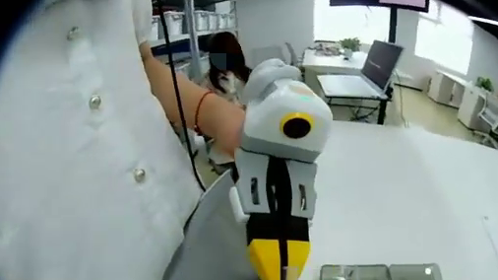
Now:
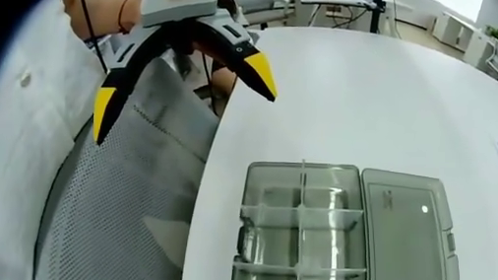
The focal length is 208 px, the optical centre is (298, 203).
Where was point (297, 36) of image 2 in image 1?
hidden
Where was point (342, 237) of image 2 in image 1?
out of view
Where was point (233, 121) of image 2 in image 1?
hidden
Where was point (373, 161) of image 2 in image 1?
[389, 255]
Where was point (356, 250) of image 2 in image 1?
out of view
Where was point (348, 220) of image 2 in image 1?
out of view
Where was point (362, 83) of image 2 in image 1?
[381, 186]
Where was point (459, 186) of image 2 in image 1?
[451, 262]
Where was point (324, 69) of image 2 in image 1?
[351, 174]
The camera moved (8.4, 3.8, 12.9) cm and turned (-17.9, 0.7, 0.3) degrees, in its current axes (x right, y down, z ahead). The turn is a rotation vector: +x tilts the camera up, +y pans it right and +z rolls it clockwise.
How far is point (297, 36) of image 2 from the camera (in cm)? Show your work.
Match in image 1: hidden, so can't triangulate
Depth: about 46.9 cm
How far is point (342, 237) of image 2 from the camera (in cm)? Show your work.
Match in image 1: out of view, so can't triangulate
Depth: about 22.5 cm
